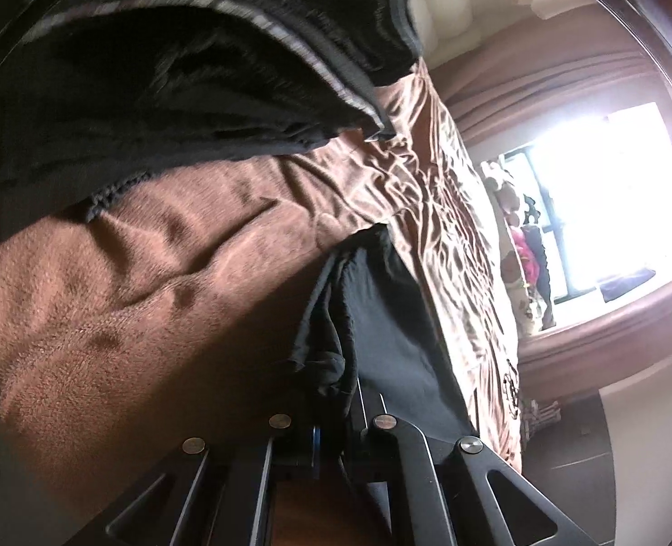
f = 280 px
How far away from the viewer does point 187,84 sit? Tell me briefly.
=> Point 187,84 sits 6cm from the camera.
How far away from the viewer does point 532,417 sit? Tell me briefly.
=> Point 532,417 sits 134cm from the camera.
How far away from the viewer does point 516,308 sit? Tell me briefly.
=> Point 516,308 sits 155cm from the camera.
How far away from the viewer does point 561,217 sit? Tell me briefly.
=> Point 561,217 sits 182cm from the camera.
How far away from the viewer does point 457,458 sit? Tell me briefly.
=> Point 457,458 sits 6cm from the camera.
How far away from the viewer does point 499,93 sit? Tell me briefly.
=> Point 499,93 sits 107cm from the camera.
